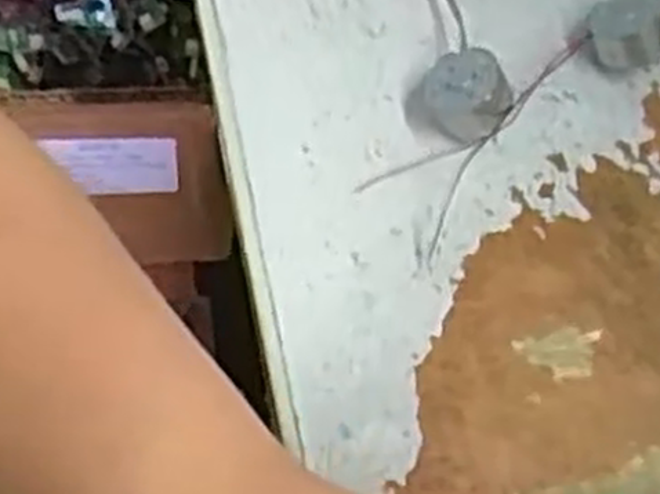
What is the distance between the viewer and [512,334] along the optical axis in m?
0.300

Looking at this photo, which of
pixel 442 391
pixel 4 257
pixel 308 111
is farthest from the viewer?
pixel 308 111

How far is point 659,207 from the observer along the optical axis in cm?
31.9

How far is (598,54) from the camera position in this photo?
1.102ft

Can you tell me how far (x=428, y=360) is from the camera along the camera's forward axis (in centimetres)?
29.5

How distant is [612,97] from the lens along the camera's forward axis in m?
0.338

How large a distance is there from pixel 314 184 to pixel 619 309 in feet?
0.308

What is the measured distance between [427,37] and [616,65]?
0.195ft

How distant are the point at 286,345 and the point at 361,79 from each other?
88mm

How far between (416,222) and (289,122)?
49 mm

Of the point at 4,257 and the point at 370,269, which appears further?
the point at 370,269

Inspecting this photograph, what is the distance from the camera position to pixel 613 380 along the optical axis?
0.967 ft

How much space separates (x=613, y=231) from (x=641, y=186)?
20 millimetres

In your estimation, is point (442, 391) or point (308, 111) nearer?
point (442, 391)

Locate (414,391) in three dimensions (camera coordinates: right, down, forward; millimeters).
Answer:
(23, 39, 293)

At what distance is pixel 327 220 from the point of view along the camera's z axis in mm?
315

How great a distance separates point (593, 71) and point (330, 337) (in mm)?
120

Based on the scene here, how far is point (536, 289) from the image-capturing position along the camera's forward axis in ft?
1.009

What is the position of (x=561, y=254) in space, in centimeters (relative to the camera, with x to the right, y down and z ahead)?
(6.6, 0.2, 31.3)

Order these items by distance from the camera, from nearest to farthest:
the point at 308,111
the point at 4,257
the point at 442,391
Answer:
1. the point at 4,257
2. the point at 442,391
3. the point at 308,111

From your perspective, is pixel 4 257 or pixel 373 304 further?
pixel 373 304

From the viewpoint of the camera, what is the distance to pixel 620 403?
29.2 centimetres

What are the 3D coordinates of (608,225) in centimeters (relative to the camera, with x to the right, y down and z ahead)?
(8.1, -0.6, 31.6)
